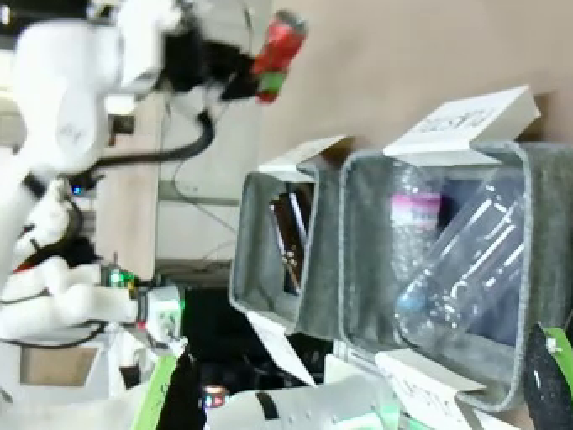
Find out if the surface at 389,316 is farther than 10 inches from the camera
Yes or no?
Yes

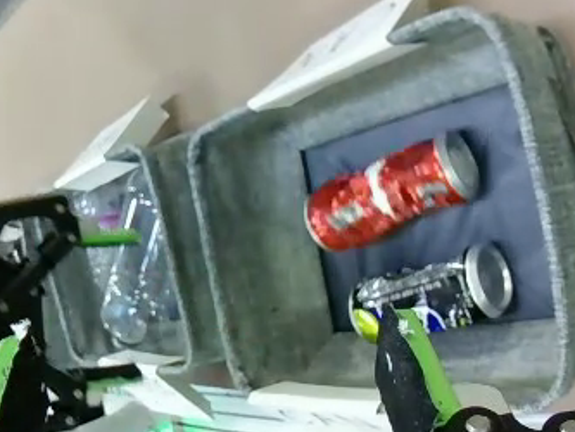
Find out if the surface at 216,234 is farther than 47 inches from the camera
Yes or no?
No

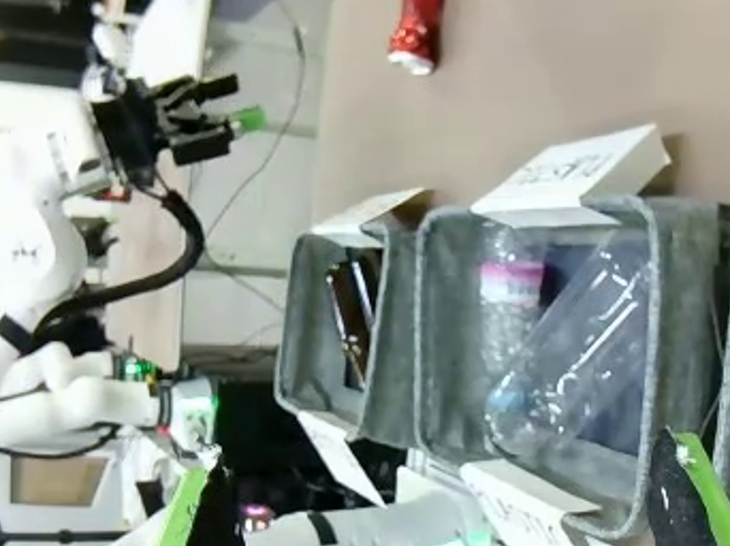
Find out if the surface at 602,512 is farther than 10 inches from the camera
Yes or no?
Yes

